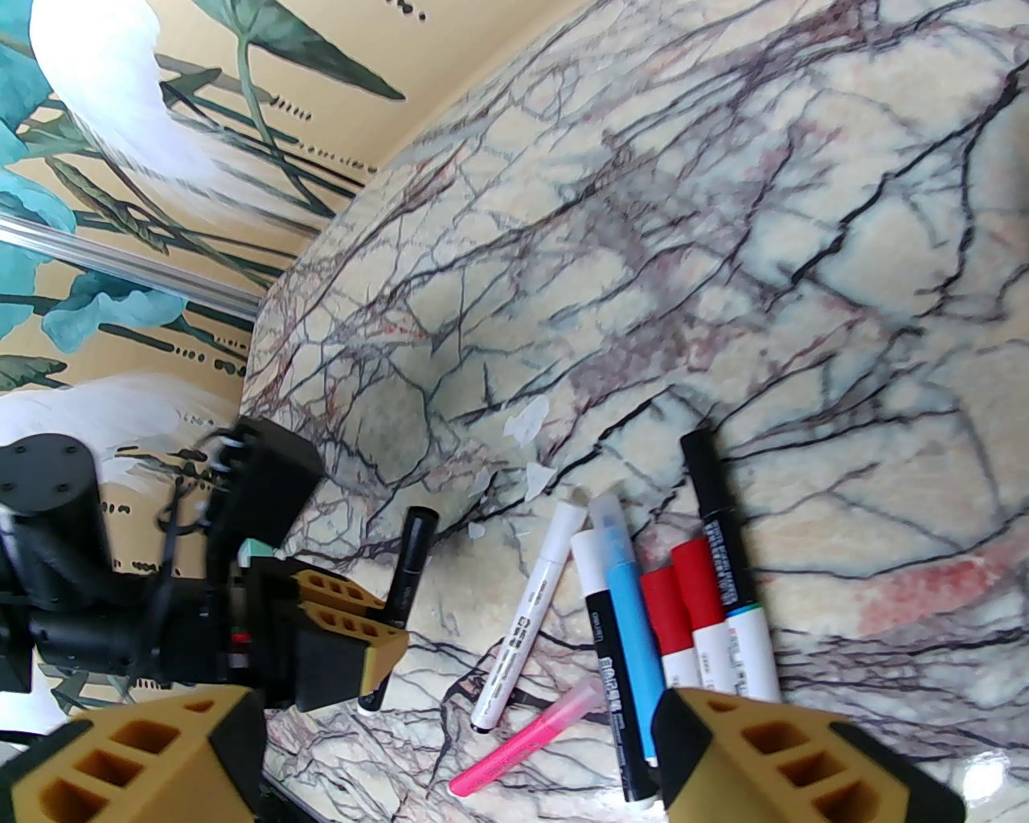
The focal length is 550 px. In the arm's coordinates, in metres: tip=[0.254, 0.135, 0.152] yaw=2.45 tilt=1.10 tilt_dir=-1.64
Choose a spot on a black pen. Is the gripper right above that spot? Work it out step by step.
Black pen: at (420, 524)
Spot straight below the gripper: (743, 618)
Offset right in the image ≈ -0.136 m
Offset up in the image ≈ 0.052 m
Image right, in the arm's axes = (cos(yaw), sin(yaw)) = (cos(2.45), sin(2.45)) = (-0.770, 0.638)
Image up, in the arm's axes = (-sin(yaw), cos(yaw)) = (-0.638, -0.770)
Move = offset right × image right + offset up × image up = -0.136 × (-0.770, 0.638) + 0.052 × (-0.638, -0.770) = (0.072, -0.127) m
New position = tip + move = (0.254, 0.135) + (0.072, -0.127) = (0.326, 0.008) m
Length of the move = √(0.072² + (-0.127)²) = 0.146 m
Lined up (within 0.02 m)? 0.146 ≥ 0.02, so no
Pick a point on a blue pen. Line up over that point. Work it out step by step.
Blue pen: at (605, 509)
Spot straight below the gripper: (743, 618)
Offset right in the image ≈ -0.069 m
Offset up in the image ≈ 0.055 m
Image right, in the arm's axes = (cos(yaw), sin(yaw)) = (cos(2.45), sin(2.45)) = (-0.770, 0.638)
Image up, in the arm's axes = (-sin(yaw), cos(yaw)) = (-0.638, -0.770)
Move = offset right × image right + offset up × image up = -0.069 × (-0.770, 0.638) + 0.055 × (-0.638, -0.770) = (0.018, -0.086) m
New position = tip + move = (0.254, 0.135) + (0.018, -0.086) = (0.272, 0.049) m
Length of the move = √(0.018² + (-0.086)²) = 0.088 m
Lined up already (within 0.02 m)? 0.088 ≥ 0.02, so no
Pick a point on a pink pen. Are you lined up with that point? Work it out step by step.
Pink pen: at (584, 698)
Spot straight below the gripper: (743, 618)
Offset right in the image ≈ -0.083 m
Offset up in the image ≈ -0.036 m
Image right, in the arm's axes = (cos(yaw), sin(yaw)) = (cos(2.45), sin(2.45)) = (-0.770, 0.638)
Image up, in the arm's axes = (-sin(yaw), cos(yaw)) = (-0.638, -0.770)
Move = offset right × image right + offset up × image up = -0.083 × (-0.770, 0.638) + (-0.036) × (-0.638, -0.770) = (0.087, -0.025) m
New position = tip + move = (0.254, 0.135) + (0.087, -0.025) = (0.341, 0.110) m
Length of the move = √(0.087² + (-0.025)²) = 0.091 m
Lined up (within 0.02 m)? 0.091 ≥ 0.02, so no
